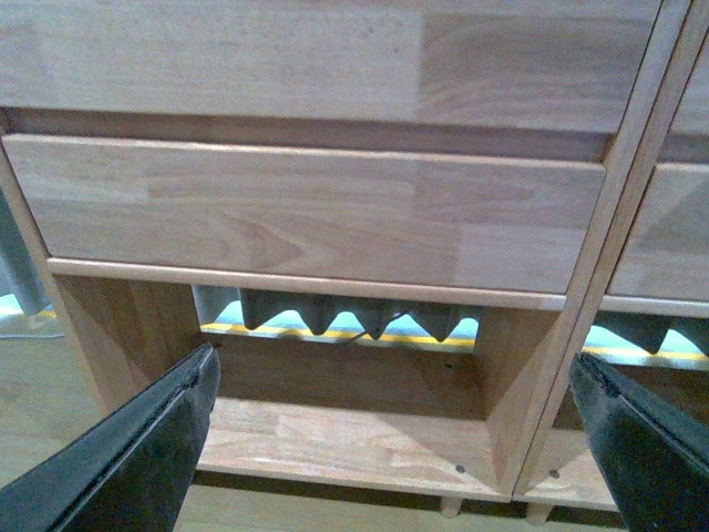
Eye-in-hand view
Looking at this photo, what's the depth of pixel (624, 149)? 36.1 cm
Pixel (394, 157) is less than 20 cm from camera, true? No
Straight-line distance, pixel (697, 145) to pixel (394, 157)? 24.6 cm
